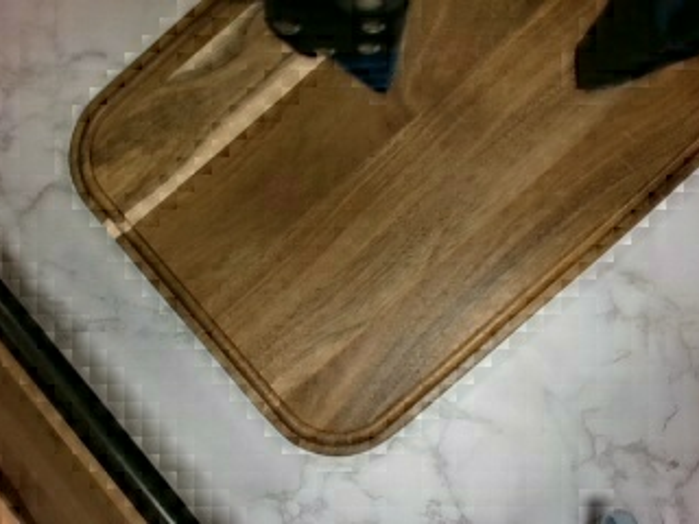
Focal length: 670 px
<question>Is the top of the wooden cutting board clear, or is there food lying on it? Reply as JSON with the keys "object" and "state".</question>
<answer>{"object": "wooden cutting board", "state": "clear of food"}</answer>
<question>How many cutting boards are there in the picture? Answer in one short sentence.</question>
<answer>There is one cutting board.</answer>
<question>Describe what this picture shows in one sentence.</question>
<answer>A brown wooden board with rounded corners and a groove around its edge lies on a white marble-patterned surface, with dark gripper fingers reaching in from the top.</answer>
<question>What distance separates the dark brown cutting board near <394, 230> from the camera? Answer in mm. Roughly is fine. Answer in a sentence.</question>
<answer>The dark brown cutting board near <394, 230> sits 454 mm from the camera.</answer>
